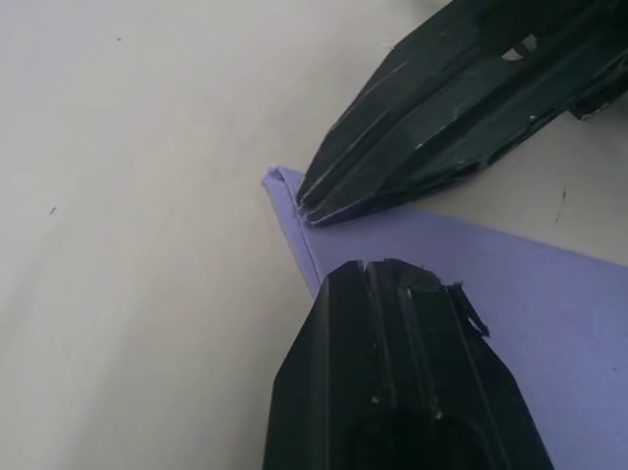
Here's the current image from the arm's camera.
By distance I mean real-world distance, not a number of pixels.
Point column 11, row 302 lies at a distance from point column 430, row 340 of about 9 cm.
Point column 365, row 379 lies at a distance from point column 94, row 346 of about 6 cm.
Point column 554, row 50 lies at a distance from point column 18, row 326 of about 12 cm.
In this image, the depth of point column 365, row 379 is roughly 6 cm.
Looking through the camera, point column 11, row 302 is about 10 cm away.
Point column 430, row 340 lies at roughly 6 cm from the camera.
